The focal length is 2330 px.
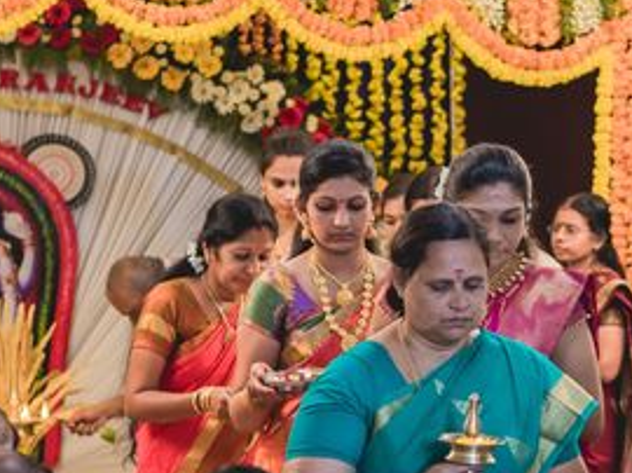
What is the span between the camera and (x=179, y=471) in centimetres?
612

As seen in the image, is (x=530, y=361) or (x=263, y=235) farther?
(x=263, y=235)

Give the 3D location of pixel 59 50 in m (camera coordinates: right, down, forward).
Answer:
(-1.17, -0.85, 10.75)

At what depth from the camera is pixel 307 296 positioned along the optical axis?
529cm

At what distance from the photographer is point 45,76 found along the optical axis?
1082cm

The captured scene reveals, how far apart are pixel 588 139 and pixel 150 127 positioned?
80.7 inches

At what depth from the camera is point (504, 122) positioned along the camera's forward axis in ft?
35.8

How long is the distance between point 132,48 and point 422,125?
1488 millimetres

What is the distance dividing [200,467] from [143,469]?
339mm

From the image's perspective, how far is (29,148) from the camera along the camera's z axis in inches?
428

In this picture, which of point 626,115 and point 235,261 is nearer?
point 235,261

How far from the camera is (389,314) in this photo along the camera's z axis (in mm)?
4719

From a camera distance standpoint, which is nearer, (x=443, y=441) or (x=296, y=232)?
(x=443, y=441)

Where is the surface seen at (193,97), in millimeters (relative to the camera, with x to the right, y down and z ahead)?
(-554, -630, 10609)

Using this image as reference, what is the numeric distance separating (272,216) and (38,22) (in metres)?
4.20

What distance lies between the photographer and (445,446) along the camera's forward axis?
401cm

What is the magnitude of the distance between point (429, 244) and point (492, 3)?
5.48m

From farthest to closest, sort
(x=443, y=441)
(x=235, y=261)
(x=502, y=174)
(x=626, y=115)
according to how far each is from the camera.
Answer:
(x=626, y=115) > (x=235, y=261) > (x=502, y=174) > (x=443, y=441)

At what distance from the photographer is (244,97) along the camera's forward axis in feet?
34.4

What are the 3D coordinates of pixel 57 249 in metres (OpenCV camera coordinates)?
(-1.19, 0.06, 10.87)

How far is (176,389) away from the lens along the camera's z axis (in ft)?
20.2

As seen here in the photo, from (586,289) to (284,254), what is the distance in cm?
140

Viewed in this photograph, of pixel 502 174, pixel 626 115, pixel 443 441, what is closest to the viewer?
pixel 443 441
